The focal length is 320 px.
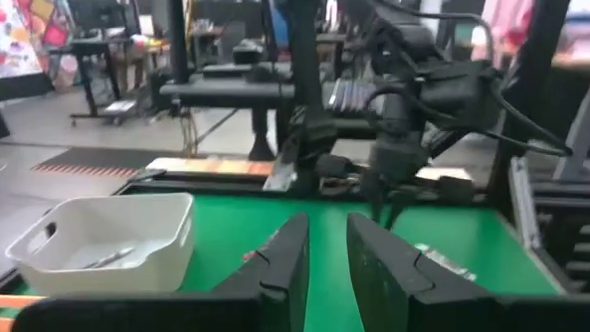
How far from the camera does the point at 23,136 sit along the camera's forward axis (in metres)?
3.526

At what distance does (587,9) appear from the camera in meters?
1.982

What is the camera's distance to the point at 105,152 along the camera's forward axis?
10.202ft

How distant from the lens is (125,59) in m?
3.940

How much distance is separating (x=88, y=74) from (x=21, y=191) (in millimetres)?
1865

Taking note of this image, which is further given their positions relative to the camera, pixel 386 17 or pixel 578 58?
pixel 578 58

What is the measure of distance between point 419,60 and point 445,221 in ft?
0.997

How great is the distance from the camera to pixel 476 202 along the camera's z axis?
0.598m

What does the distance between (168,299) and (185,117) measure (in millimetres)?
1136

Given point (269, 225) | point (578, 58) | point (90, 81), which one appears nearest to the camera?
point (269, 225)

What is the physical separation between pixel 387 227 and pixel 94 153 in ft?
11.039

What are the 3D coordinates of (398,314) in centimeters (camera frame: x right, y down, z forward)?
(2.0, 2.9, 6.2)

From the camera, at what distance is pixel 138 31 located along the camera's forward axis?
13.310ft

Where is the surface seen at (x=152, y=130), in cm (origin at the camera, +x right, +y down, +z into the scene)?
(-161.9, -40.2, 368.5)

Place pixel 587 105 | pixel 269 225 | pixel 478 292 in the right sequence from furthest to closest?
pixel 587 105 > pixel 269 225 > pixel 478 292

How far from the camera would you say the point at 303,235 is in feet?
0.279

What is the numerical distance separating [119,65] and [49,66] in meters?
1.674

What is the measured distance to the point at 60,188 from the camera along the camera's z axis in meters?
2.459

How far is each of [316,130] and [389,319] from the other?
0.522 metres

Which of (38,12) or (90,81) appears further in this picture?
(38,12)

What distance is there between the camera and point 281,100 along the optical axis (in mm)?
912

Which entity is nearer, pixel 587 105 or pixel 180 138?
pixel 587 105

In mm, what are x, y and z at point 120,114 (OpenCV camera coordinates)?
(-2054, -604, 3817)
